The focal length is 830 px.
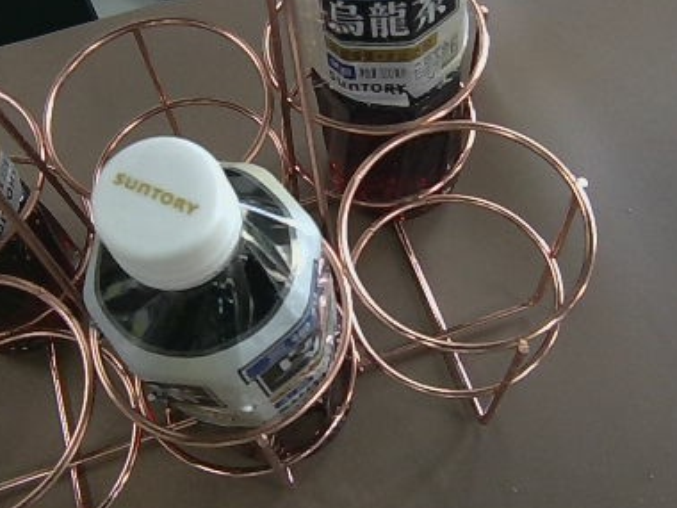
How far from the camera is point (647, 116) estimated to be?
0.433 metres

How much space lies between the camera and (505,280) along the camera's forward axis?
398mm

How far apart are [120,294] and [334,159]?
17.5cm

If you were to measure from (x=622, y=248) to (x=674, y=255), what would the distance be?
0.080ft

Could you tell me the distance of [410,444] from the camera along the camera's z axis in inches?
14.51

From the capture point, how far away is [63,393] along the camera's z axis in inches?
15.07

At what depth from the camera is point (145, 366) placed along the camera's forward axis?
207 mm

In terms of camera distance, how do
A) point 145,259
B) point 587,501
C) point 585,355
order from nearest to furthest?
point 145,259, point 587,501, point 585,355

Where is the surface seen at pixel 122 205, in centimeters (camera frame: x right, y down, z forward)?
(-4.6, -1.0, 17.4)

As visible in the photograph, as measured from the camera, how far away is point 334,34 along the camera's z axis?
287mm

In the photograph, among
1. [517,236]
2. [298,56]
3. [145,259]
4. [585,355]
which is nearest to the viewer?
[145,259]

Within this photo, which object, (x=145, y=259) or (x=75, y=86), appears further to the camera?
(x=75, y=86)

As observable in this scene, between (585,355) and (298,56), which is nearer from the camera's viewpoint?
(298,56)

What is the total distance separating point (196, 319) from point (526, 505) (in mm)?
215

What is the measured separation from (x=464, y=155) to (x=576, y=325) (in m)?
0.097

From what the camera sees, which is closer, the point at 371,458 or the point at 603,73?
the point at 371,458

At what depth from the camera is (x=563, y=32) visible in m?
0.457

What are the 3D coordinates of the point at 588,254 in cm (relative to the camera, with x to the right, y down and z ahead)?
(8.6, 0.0, 28.5)

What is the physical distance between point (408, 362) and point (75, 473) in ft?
0.510

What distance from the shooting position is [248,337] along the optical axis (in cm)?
20.2

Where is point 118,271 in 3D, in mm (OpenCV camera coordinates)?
(-54, 4, 202)

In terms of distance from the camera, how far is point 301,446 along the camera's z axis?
1.198 feet

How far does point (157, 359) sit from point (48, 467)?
0.197 meters
